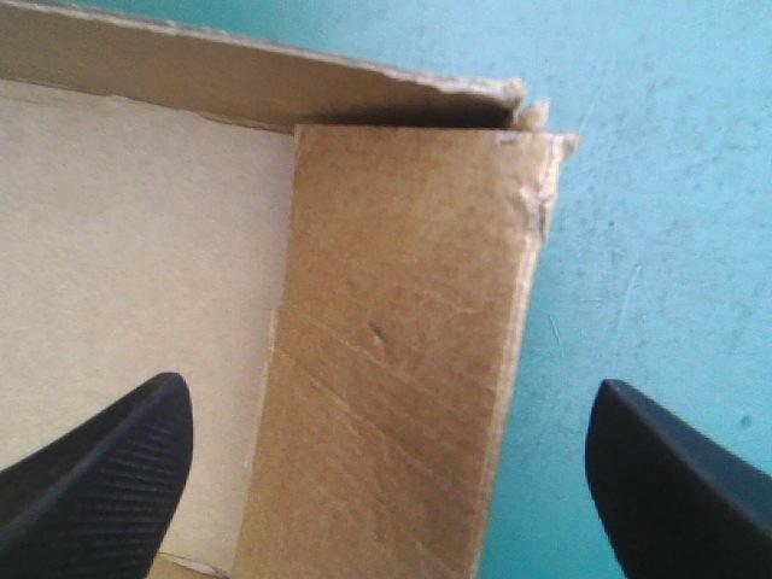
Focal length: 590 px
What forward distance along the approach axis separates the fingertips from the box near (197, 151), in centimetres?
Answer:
12.5 centimetres forward.
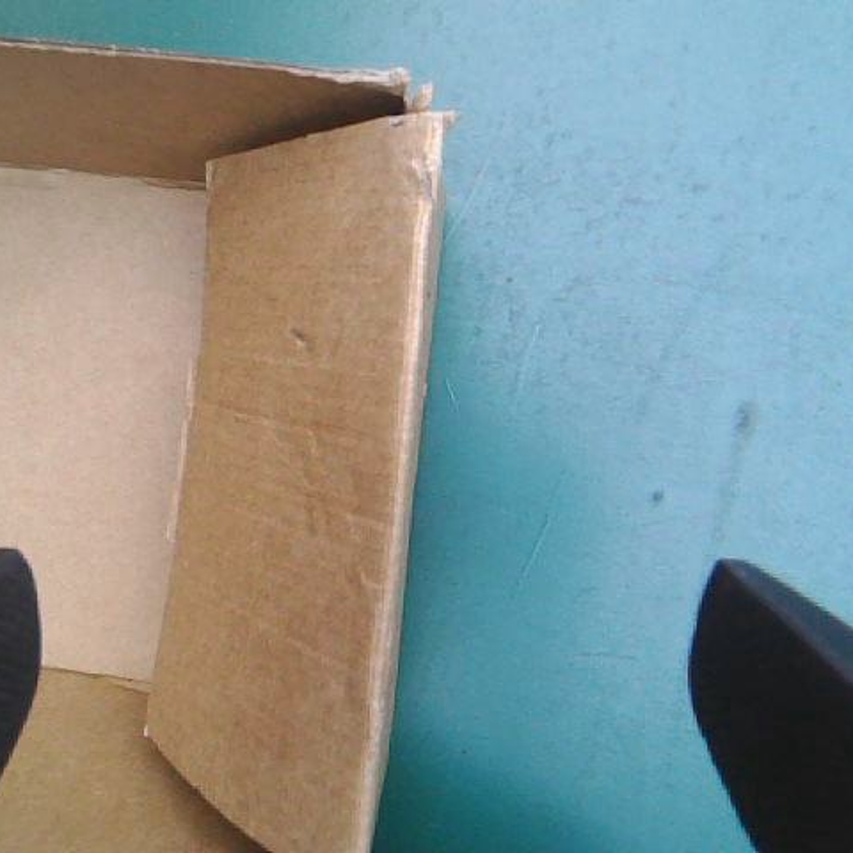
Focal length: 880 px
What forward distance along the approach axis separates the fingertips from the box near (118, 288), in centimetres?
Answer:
20.4 centimetres forward.
